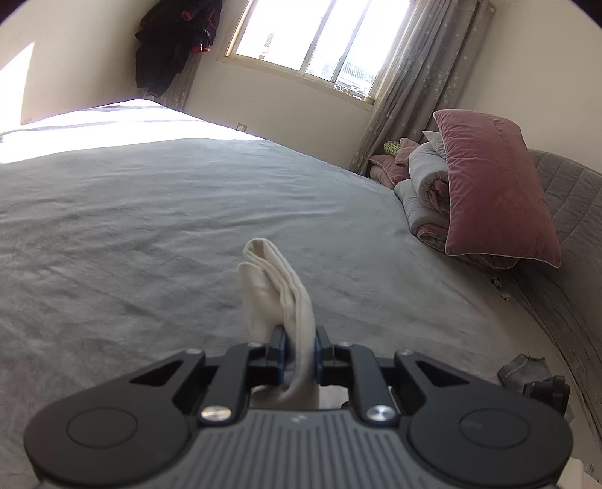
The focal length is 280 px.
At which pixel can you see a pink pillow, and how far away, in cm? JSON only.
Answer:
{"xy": [493, 187], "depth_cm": 66.8}

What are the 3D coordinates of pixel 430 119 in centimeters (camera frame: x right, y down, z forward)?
(113.0, -125.3, 198.8)

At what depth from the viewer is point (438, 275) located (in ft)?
2.248

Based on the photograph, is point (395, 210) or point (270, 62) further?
point (270, 62)

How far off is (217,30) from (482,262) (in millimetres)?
2601

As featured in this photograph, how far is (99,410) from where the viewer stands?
0.164 ft

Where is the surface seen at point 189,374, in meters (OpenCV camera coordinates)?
(-0.032, 0.033, 0.075)

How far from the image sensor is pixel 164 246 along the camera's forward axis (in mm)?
381

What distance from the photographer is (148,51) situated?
1.421m

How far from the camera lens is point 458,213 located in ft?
2.419

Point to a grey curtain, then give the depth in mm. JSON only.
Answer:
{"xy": [418, 75], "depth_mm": 1762}

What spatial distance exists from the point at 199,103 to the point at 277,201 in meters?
2.091

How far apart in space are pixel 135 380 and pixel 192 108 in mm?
2676

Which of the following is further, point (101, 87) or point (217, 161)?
point (101, 87)

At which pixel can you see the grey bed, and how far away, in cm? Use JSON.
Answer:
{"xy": [150, 210], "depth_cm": 44.0}

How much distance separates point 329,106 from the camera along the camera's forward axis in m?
2.105

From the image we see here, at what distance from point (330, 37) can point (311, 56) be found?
0.896 ft

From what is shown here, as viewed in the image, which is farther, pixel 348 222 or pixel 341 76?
pixel 341 76

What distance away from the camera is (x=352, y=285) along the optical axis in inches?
19.33

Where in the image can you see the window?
(320, 34)

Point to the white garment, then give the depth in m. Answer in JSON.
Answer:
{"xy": [280, 296], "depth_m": 0.155}

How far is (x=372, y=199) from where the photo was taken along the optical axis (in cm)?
107.3
